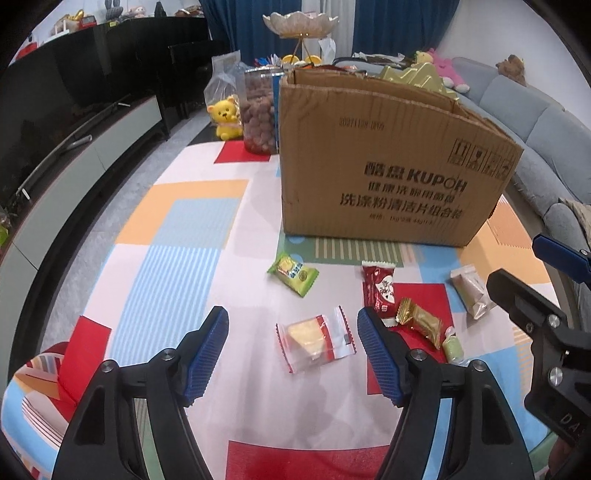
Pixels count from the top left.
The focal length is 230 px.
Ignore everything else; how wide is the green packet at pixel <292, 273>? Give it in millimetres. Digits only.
23

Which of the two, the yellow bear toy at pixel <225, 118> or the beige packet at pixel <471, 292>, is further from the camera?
yellow bear toy

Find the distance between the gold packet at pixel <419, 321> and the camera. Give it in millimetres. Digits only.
165

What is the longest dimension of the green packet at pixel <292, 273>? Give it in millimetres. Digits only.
40

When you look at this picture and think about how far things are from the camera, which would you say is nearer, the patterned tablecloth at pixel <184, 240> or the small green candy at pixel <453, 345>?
small green candy

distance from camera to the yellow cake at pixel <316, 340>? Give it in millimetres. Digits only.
164

